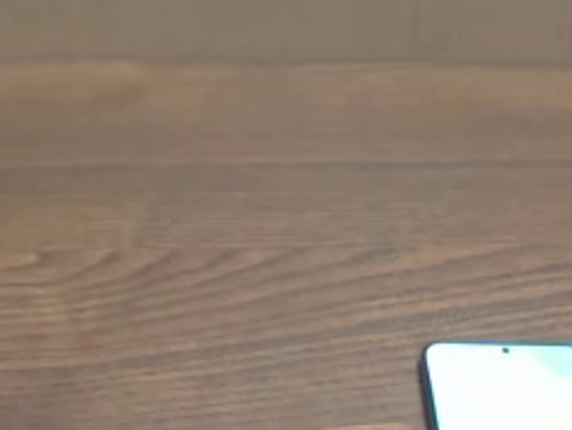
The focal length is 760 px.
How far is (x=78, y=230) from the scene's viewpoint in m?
0.418

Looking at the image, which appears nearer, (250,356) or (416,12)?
(250,356)

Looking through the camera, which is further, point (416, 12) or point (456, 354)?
point (416, 12)

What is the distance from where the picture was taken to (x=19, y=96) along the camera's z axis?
1.797 ft

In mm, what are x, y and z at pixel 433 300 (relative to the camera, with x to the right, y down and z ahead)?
(73, 42, 375)

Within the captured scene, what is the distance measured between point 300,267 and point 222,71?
24.8cm

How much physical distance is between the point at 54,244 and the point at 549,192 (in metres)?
0.288

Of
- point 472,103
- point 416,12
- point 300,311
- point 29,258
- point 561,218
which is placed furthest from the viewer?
point 416,12

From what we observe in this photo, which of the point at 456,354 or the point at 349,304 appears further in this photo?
the point at 349,304

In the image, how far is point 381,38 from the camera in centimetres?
61.0

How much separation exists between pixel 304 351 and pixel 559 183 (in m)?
0.219

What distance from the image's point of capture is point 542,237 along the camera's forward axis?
420 millimetres

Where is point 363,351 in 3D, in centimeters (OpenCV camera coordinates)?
(3.5, 6.1, 34.6)

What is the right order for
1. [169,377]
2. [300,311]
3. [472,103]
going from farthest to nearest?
[472,103]
[300,311]
[169,377]

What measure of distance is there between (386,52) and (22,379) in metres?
0.402

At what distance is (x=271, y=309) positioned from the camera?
1.203ft

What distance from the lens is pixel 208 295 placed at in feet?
1.232

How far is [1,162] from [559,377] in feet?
1.128

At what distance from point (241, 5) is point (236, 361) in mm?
339

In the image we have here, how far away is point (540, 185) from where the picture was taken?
464mm

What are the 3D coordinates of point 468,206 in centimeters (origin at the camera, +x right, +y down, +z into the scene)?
(10.7, -0.5, 44.3)

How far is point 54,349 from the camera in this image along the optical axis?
1.130 feet

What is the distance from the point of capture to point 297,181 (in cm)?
46.4
